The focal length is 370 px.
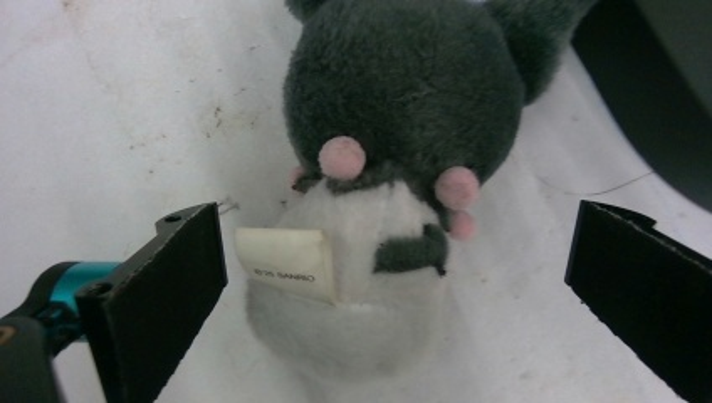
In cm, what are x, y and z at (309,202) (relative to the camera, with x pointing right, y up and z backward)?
(-1.1, 0.0, -8.4)

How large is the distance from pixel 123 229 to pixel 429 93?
0.117m

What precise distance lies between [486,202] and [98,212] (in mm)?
139

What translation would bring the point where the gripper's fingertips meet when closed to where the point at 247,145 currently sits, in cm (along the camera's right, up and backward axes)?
(-4.8, 2.7, -2.0)

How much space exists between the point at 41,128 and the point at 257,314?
12.1cm

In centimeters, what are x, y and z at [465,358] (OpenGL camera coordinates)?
(3.7, -5.4, -12.4)

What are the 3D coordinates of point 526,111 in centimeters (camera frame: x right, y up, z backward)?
(6.1, 3.2, -13.1)

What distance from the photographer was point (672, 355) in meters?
0.065

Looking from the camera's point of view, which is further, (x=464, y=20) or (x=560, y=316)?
(x=560, y=316)

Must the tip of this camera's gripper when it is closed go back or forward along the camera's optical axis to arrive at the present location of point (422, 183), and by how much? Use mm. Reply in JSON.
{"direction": "back", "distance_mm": 29}

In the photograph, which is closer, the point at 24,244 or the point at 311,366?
the point at 311,366

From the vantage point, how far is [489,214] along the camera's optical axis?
128 mm

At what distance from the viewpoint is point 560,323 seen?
124 mm

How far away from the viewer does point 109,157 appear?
0.436ft

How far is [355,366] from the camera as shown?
7.6 cm

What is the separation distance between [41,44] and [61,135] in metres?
0.036

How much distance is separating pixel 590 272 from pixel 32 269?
176 millimetres

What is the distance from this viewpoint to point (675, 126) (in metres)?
0.109

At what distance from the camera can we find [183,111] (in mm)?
134

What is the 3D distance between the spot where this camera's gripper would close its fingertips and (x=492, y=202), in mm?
43

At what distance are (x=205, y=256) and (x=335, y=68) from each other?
5.2 cm

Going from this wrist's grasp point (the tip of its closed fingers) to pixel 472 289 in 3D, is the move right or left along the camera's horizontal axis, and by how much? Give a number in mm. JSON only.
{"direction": "right", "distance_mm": 31}

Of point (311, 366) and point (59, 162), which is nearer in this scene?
point (311, 366)

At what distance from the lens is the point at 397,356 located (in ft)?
0.254

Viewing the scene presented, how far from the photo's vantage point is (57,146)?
0.134 m
